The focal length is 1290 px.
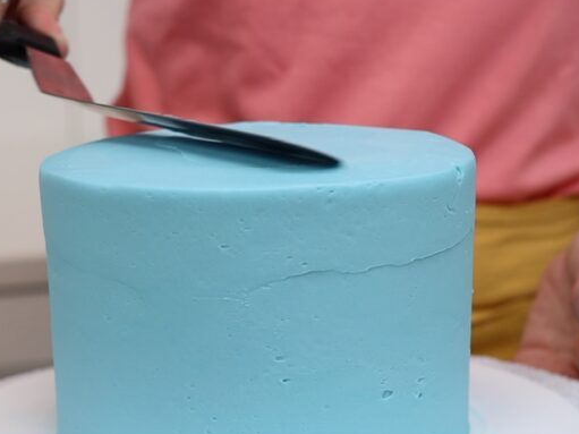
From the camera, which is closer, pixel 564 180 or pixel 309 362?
pixel 309 362

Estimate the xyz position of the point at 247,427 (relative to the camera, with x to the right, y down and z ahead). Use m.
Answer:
(-0.02, 0.08, 0.51)

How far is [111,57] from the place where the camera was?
5.01ft

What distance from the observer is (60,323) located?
563mm

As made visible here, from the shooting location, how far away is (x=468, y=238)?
0.57 m

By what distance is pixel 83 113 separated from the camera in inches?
63.3

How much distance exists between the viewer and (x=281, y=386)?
508mm

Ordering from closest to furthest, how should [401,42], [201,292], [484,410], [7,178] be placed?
[201,292], [484,410], [401,42], [7,178]

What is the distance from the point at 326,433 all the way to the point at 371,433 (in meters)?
0.02

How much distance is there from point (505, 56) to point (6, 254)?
500mm

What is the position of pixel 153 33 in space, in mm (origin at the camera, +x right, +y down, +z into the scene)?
(-92, -125, 871)

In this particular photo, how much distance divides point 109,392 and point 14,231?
669 millimetres

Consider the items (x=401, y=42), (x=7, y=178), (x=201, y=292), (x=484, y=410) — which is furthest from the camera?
(x=7, y=178)

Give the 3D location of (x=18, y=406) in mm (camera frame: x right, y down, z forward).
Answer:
(-132, 92, 620)

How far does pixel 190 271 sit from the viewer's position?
0.50 m

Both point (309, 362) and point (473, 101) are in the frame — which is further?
point (473, 101)

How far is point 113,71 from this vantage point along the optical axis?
1528 millimetres

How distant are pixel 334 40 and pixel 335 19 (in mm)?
13

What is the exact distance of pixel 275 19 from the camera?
0.83 m

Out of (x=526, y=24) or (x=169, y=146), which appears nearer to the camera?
(x=169, y=146)

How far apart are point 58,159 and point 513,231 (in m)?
0.38

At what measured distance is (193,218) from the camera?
1.63 feet

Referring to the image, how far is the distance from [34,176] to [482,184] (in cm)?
68
